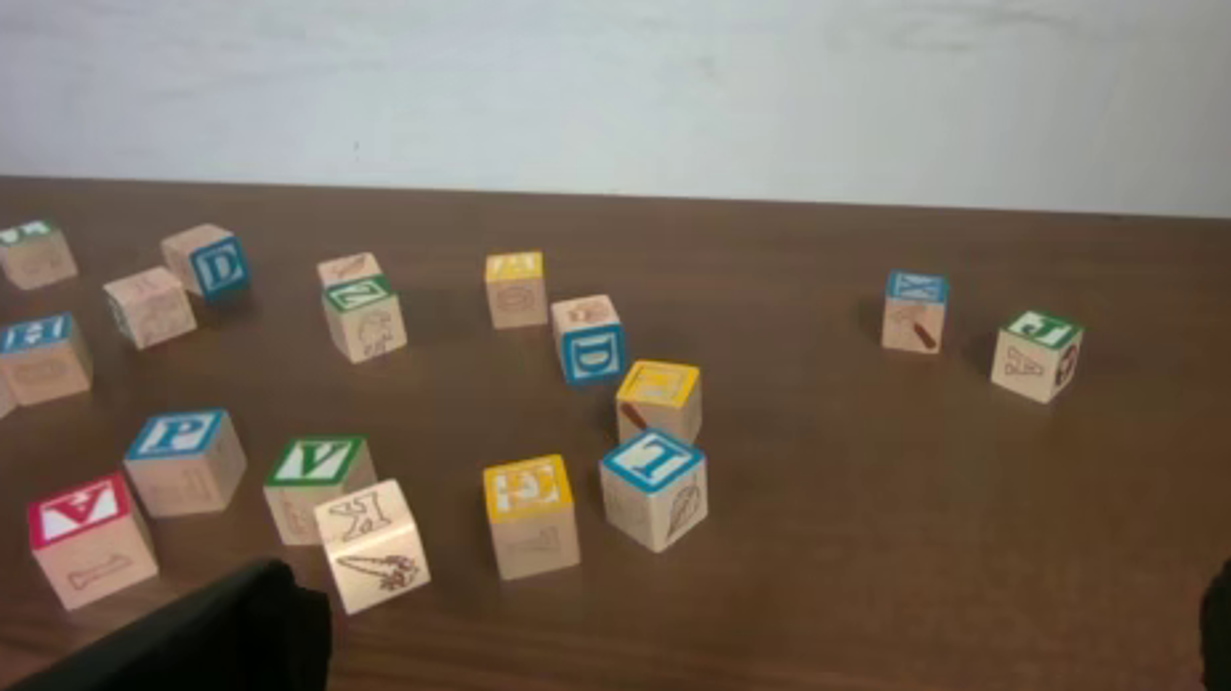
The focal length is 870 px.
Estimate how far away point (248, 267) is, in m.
0.56
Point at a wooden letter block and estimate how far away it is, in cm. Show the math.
Pixel: (527, 490)
Edges: (521, 460), (541, 570)
Span in pixels = √((541 - 521)² + (570 - 460)²) = 112 px
True span ≈ 4.2 cm
Depth = focal length · true span / span in pixels = 870 · 4.2 / 112 = 32.6 cm
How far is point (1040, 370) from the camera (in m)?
0.42
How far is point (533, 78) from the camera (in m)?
0.62
